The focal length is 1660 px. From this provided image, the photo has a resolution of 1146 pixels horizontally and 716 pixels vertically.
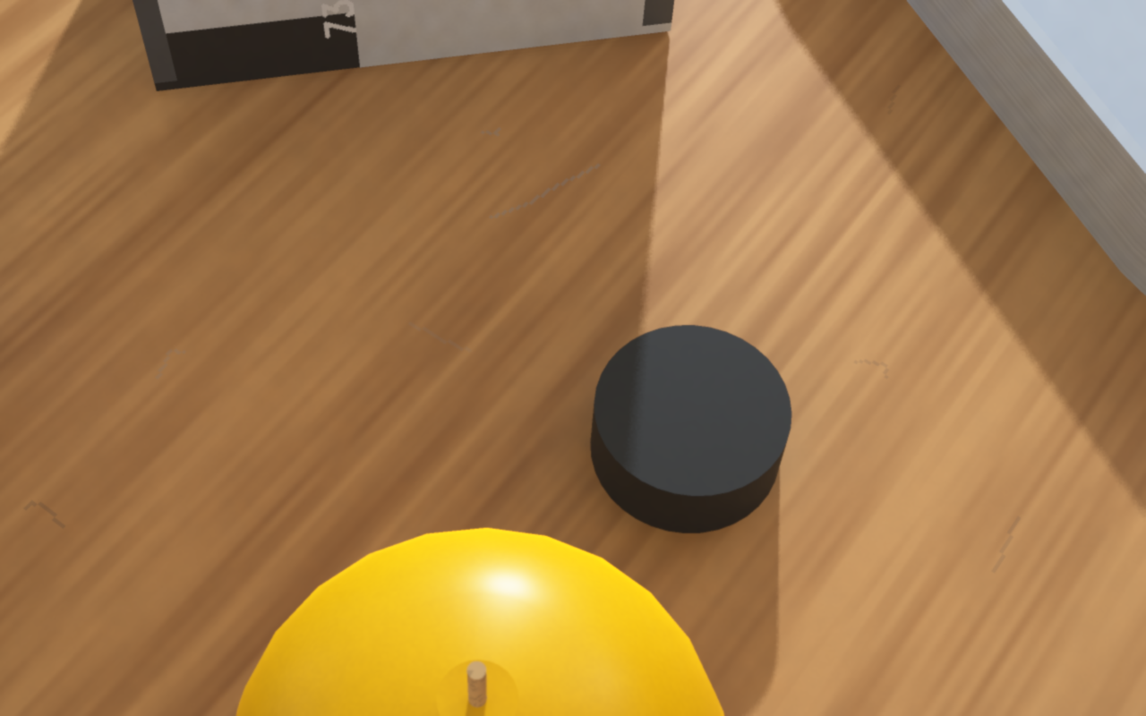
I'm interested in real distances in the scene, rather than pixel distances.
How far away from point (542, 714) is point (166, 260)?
16.2 cm

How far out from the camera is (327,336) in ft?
1.11

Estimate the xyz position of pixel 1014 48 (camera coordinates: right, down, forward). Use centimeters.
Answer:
(9.6, -6.7, 36.0)

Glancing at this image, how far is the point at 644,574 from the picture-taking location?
31.2 cm

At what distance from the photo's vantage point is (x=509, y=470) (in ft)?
1.06

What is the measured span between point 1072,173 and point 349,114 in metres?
0.16

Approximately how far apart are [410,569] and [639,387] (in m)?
0.09

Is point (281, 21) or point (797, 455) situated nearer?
point (797, 455)

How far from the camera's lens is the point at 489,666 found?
226mm

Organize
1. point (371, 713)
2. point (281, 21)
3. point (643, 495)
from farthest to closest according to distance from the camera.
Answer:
point (281, 21) → point (643, 495) → point (371, 713)

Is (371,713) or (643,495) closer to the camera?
(371,713)

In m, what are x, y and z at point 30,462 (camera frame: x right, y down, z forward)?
(-0.105, 0.020, 0.320)

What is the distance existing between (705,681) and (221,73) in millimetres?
192

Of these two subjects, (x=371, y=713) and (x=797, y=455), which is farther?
(x=797, y=455)

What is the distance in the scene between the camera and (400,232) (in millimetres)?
352

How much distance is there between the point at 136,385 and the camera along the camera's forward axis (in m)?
0.33

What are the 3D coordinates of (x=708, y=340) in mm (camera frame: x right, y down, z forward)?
(26, -3, 322)

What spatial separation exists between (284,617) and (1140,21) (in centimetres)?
24.1

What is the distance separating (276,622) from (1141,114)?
221 millimetres

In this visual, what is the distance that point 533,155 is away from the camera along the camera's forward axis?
0.36m

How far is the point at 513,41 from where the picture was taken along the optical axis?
14.88 inches

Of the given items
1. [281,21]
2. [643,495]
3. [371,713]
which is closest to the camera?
[371,713]

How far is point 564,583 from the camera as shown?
23.9 cm
